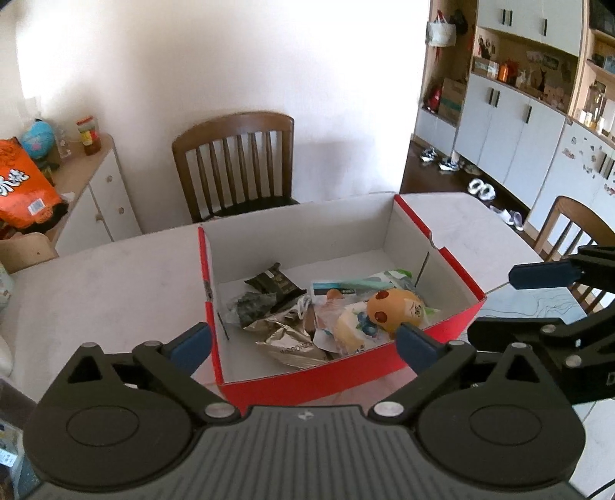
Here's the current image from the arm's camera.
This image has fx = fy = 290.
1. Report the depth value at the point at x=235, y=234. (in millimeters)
That's 364 mm.
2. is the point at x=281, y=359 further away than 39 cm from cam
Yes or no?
no
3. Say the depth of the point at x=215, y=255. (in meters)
Approximately 0.374 m.
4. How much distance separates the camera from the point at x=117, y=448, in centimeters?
It's 3.9 cm away.
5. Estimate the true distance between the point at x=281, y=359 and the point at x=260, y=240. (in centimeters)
16.0 cm or so.
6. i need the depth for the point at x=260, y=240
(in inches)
Looks like 15.1 in.
